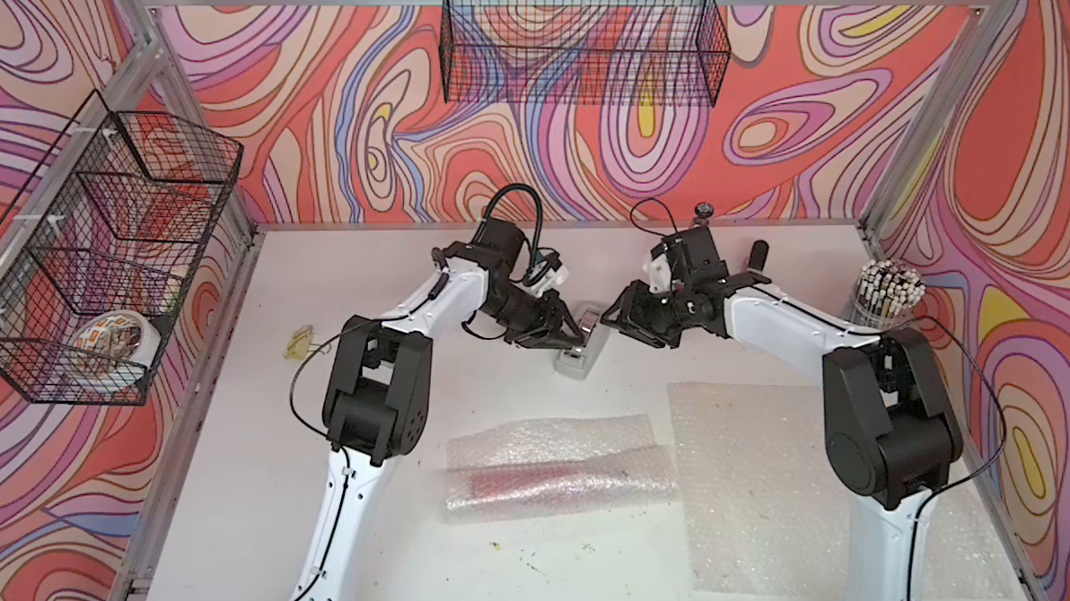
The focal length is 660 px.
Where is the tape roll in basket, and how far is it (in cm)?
(128, 335), 73.0 cm
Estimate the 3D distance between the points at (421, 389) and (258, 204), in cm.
73.2
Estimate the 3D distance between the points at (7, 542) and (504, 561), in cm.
55.2
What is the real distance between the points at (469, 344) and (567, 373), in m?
0.195
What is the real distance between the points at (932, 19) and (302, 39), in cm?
93.1
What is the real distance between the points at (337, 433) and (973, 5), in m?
1.012
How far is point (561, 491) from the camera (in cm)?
84.7
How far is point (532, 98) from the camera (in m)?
1.078
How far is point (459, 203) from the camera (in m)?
1.227
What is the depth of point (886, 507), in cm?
56.6
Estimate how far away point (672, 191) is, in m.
1.219
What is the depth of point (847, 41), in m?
0.999
